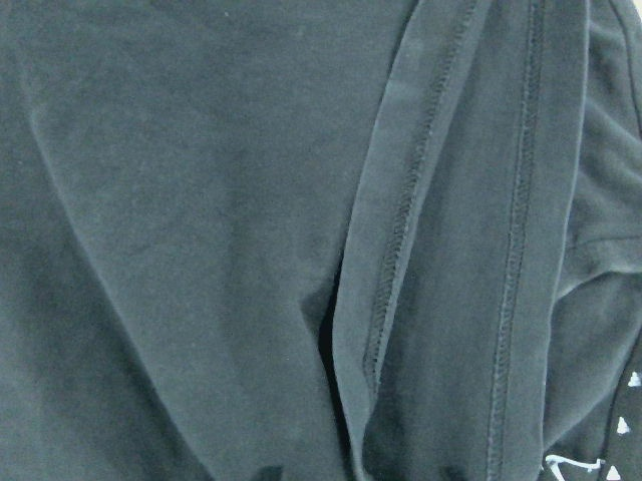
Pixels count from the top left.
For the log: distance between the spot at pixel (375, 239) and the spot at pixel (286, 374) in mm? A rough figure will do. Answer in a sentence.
I'd say 64 mm.

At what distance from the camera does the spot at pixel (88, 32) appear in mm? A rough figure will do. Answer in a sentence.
It's about 186 mm away.

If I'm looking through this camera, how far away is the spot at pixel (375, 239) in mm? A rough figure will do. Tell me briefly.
Approximately 189 mm.

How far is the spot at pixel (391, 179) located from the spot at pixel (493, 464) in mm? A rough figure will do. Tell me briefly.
Somewhere around 121 mm.

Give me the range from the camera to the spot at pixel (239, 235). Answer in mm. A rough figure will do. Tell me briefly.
Looks like 185 mm.

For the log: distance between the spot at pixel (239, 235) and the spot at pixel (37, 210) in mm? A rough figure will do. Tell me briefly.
Estimated: 78 mm.

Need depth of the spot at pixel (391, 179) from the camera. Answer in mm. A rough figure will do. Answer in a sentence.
Its depth is about 192 mm.

